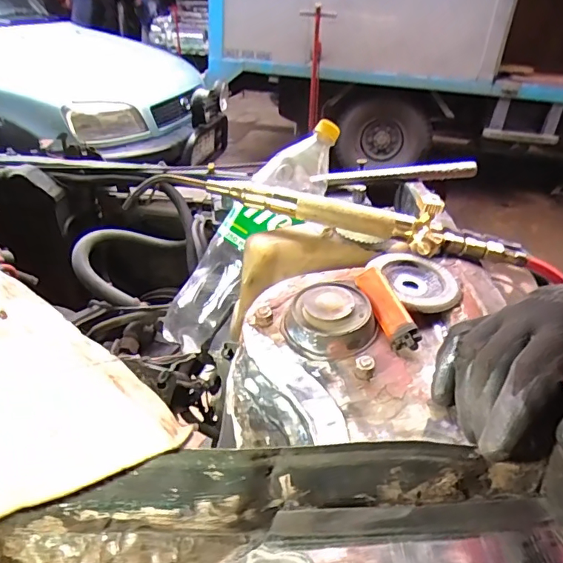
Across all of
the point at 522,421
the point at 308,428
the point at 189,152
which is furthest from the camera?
the point at 189,152

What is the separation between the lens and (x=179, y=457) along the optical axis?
24.9cm

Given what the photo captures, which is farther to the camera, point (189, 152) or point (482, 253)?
point (189, 152)

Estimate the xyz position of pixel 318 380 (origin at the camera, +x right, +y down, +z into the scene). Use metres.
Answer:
(0.027, 0.074, 0.360)

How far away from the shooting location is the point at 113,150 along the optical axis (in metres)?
2.143

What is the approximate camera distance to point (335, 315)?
37.5 cm

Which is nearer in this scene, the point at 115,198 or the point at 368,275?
the point at 368,275

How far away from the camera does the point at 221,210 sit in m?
0.666

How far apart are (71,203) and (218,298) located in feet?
1.308

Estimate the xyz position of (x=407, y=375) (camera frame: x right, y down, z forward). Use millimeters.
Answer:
(94, 71, 361)

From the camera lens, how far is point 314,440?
0.330 m

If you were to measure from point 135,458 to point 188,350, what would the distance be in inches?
19.09

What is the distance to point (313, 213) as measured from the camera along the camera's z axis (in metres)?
0.494

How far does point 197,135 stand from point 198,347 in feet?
6.799

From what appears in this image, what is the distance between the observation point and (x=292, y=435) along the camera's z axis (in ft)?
1.170

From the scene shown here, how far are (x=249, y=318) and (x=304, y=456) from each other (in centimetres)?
16.8

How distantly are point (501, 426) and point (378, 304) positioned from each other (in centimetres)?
15.5

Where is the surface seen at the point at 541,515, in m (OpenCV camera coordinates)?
(0.150, 0.134, 0.278)

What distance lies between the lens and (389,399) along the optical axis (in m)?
0.347

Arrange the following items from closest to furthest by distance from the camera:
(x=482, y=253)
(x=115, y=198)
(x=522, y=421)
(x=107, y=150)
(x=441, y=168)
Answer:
(x=522, y=421) < (x=482, y=253) < (x=441, y=168) < (x=115, y=198) < (x=107, y=150)

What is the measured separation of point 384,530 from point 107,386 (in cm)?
19.3

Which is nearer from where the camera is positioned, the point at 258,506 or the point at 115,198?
the point at 258,506

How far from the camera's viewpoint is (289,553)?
0.271 metres
